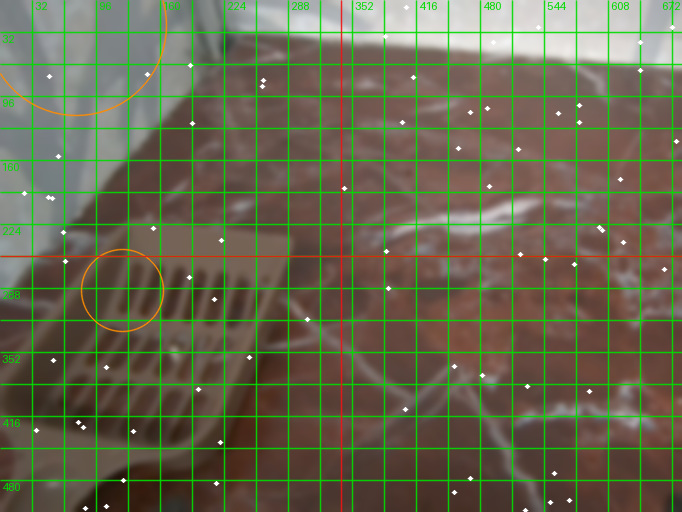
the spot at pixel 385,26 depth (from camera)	0.426 m.
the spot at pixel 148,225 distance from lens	0.248 m.
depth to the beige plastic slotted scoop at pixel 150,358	0.218 m.
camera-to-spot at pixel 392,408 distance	0.191 m.
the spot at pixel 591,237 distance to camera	0.232 m.
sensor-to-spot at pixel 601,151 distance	0.276 m.
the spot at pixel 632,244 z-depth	0.226 m.
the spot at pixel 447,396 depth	0.190 m.
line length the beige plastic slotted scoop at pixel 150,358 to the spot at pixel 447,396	0.126 m.
